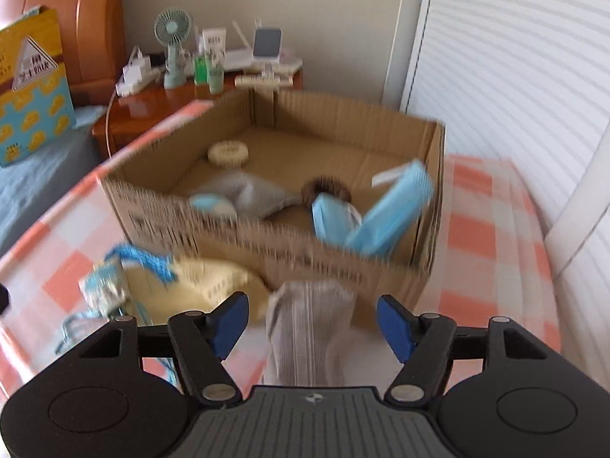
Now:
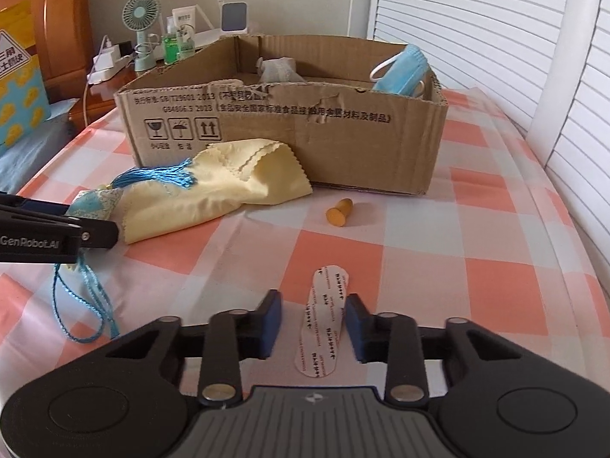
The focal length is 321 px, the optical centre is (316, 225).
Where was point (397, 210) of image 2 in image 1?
[364, 348]
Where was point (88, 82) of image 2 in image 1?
[116, 93]
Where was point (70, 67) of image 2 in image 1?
[99, 74]
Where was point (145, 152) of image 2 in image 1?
[133, 234]
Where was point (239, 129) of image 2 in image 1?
[212, 249]
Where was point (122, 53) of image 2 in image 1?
[153, 64]
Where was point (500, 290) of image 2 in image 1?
hidden
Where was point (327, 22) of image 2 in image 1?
[367, 52]
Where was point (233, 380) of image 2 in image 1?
on the gripper
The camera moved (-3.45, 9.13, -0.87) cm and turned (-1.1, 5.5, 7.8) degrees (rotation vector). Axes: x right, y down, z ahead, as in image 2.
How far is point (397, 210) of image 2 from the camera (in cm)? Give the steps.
In image 1: (364, 348)
Lens distortion: too large to triangulate
Depth by eye ~ 22.9 cm
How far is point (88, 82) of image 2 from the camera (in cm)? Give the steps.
In image 1: (116, 93)
Lens distortion: too large to triangulate
Depth by eye ~ 61.7 cm
